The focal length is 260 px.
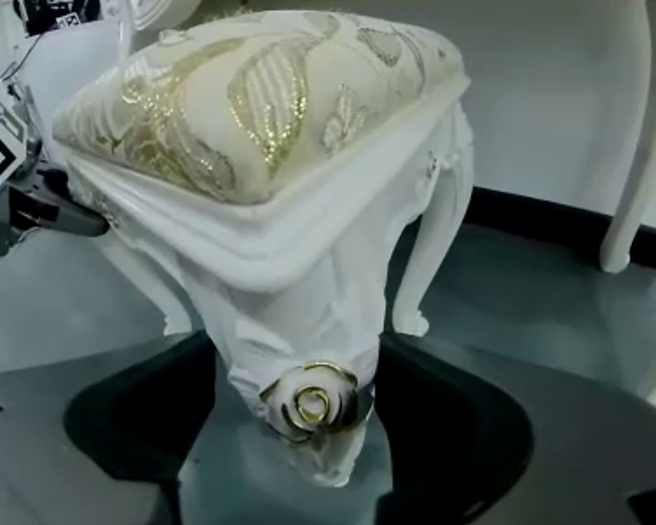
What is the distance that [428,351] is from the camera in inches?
2.78

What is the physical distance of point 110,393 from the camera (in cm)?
4.4

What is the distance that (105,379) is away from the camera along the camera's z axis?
4.6 centimetres

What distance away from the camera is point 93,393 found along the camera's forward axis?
0.042 metres

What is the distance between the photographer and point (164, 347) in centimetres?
6.6
